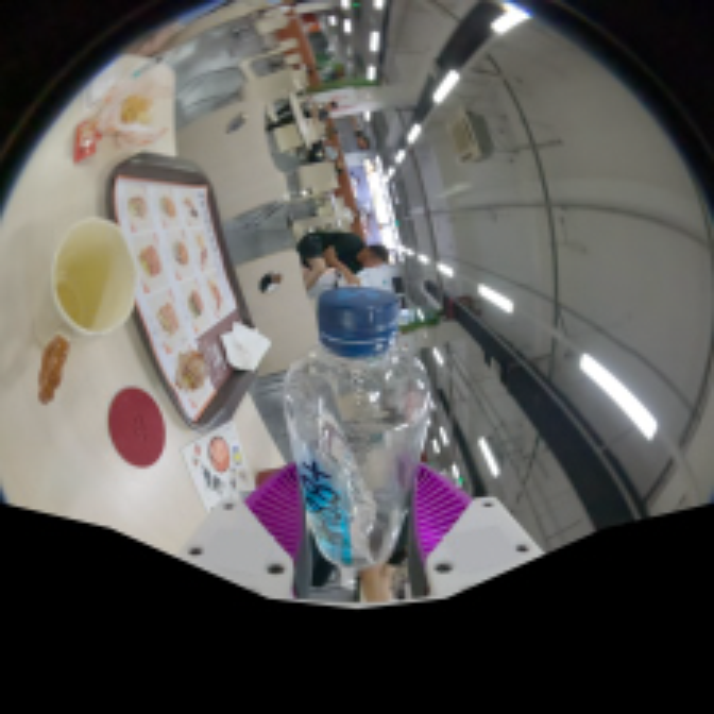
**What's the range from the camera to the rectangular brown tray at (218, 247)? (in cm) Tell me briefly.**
Depth: 46 centimetres.

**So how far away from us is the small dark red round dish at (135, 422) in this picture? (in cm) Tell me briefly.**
Approximately 23 centimetres.

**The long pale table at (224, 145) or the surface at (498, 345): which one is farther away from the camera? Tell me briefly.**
Farther: the surface at (498, 345)

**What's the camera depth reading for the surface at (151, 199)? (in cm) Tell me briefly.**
Depth: 26 centimetres.

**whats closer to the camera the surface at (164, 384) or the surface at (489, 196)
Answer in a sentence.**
The surface at (164, 384) is closer to the camera.

